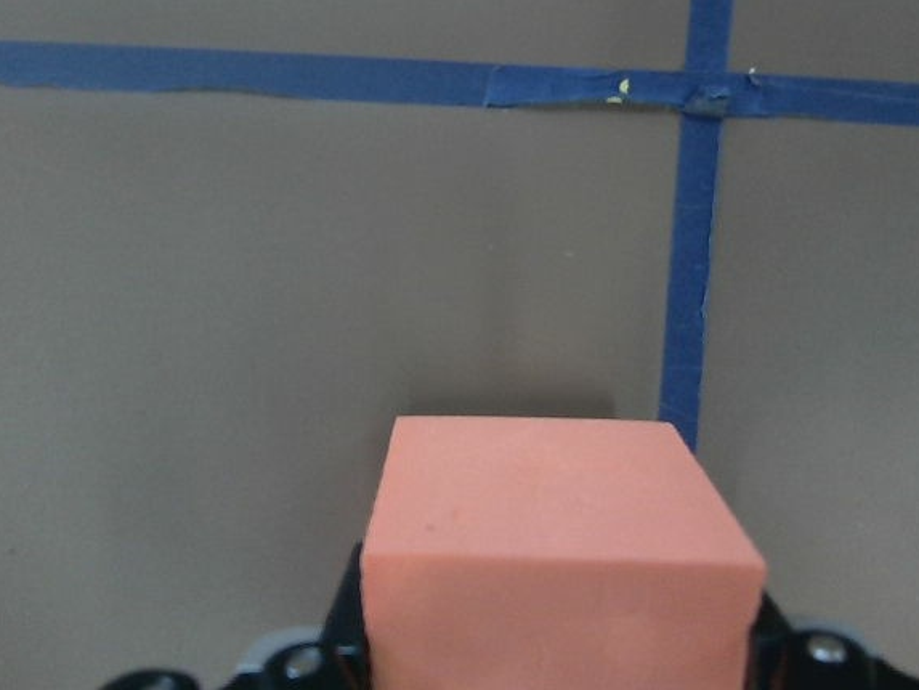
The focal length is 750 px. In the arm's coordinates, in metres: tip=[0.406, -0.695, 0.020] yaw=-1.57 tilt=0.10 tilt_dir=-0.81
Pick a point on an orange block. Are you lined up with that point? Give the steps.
Orange block: at (546, 554)
Spot straight below the gripper: (538, 575)
Offset right in the picture ≈ -0.004 m
Offset up in the picture ≈ 0.019 m
Picture right, in the arm's axes = (cos(yaw), sin(yaw)) = (cos(-1.57), sin(-1.57)) = (0.001, -1.000)
Picture up, in the arm's axes = (-sin(yaw), cos(yaw)) = (1.000, 0.001)
Move = offset right * picture right + offset up * picture up = -0.004 * (0.001, -1.000) + 0.019 * (1.000, 0.001) = (0.019, 0.004) m
New position = tip + move = (0.406, -0.695) + (0.019, 0.004) = (0.425, -0.691) m
Length of the move = sqrt(0.019^2 + 0.004^2) = 0.019 m
Lined up (within 0.02 m)? 0.019 < 0.02, so yes
